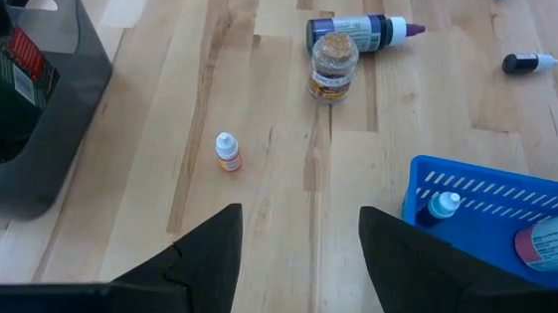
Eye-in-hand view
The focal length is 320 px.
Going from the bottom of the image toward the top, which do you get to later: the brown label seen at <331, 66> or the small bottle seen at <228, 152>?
the brown label
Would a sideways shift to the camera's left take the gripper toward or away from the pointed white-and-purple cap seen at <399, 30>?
away from
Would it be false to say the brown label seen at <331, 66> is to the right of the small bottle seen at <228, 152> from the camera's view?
no
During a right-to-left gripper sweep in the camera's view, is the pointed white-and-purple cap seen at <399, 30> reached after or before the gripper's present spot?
before
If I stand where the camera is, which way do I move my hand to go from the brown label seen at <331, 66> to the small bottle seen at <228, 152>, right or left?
left
